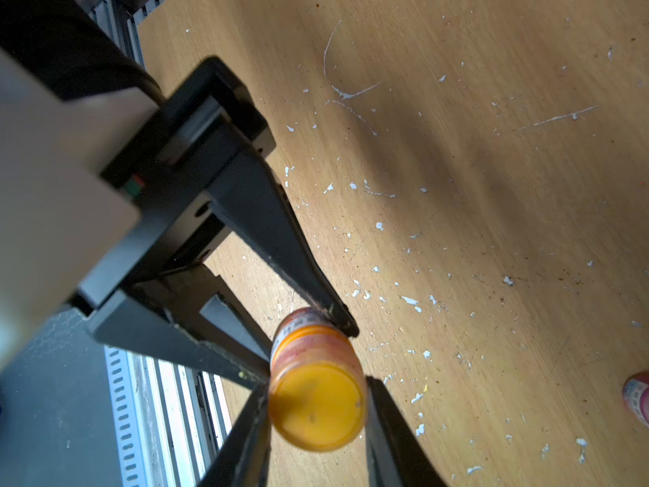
[request] Find the distance between pixel x=534, y=291 and the camera.
A) 23.1 centimetres
B) 10.5 centimetres
[reply] A)
[request] Can you measure pixel x=410, y=286 to pixel x=186, y=442?
A) 53.2 centimetres
B) 30.5 centimetres
[reply] B)
[request] Depth estimate for pixel x=410, y=286, please.
A) 43.2 centimetres
B) 25.9 centimetres
[reply] B)
[request] What's the range from the camera to pixel x=601, y=145?
A) 49.0 centimetres
B) 22.9 centimetres
[reply] B)
[request] From the viewpoint of this shot, is pixel x=585, y=382 under 50 centimetres away?
A) Yes
B) No
[reply] A)
[request] For this image, determine the depth of pixel x=151, y=93.
A) 5.5 centimetres
B) 22.1 centimetres
C) 13.9 centimetres
D) 8.8 centimetres
[reply] D)
[request] Does pixel x=186, y=442 fall at a range of less than 50 centimetres from the camera?
A) Yes
B) No
[reply] A)
